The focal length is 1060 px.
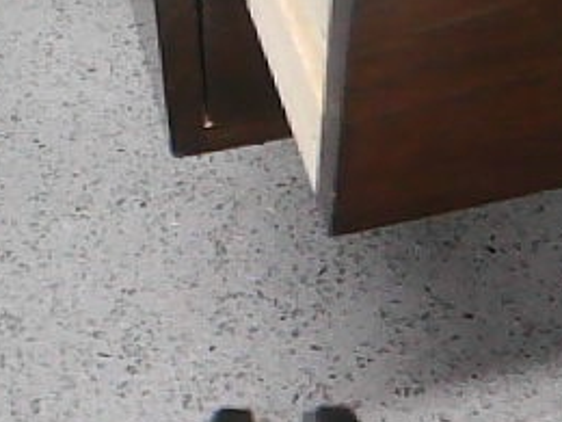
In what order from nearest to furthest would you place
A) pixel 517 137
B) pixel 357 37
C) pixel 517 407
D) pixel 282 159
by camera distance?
pixel 357 37 < pixel 517 137 < pixel 517 407 < pixel 282 159

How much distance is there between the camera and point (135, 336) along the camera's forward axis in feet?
1.018

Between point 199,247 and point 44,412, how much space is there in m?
0.068

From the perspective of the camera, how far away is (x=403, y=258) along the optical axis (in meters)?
0.327

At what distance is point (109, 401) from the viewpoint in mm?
298

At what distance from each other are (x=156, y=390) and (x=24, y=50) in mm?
148

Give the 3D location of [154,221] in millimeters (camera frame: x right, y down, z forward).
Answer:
(-40, 3, 336)

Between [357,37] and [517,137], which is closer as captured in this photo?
[357,37]

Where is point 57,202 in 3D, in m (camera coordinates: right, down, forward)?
(-0.071, -0.003, 0.340)

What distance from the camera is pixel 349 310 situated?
0.316 m

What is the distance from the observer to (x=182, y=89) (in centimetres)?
32.8

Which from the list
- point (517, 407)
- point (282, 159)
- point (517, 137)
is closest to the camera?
point (517, 137)

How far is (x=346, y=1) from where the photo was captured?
152mm

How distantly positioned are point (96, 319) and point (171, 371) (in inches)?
1.14

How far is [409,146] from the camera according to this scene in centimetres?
17.9

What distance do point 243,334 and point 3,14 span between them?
6.54 inches

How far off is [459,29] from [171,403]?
17.0cm

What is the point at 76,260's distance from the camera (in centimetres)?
32.7

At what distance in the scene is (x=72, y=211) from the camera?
1.111 feet

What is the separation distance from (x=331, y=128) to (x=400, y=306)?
0.495 ft

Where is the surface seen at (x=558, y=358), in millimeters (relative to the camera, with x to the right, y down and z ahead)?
(79, 42, 307)

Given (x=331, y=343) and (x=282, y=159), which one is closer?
(x=331, y=343)

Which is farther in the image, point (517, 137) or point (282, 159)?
point (282, 159)
